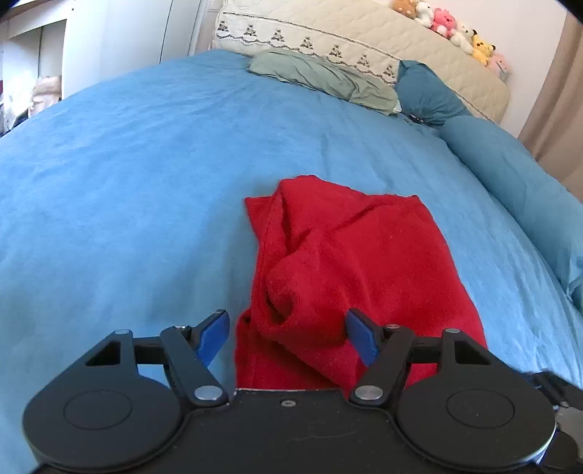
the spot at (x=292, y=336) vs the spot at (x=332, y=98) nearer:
The spot at (x=292, y=336).
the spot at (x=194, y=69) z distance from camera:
67.4 centimetres.
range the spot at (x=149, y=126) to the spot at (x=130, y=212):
20.7 centimetres.
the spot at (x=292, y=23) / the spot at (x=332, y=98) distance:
64.9 centimetres.
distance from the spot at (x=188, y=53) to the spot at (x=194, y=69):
78.6 centimetres.
